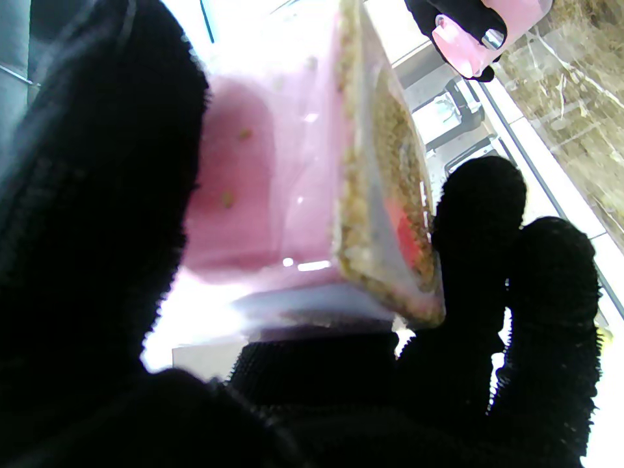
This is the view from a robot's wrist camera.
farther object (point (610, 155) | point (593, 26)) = Point (610, 155).
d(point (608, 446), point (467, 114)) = 0.583 metres.
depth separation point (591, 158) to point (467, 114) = 0.338 metres.
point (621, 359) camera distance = 0.442 metres.
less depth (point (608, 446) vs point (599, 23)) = Point (599, 23).
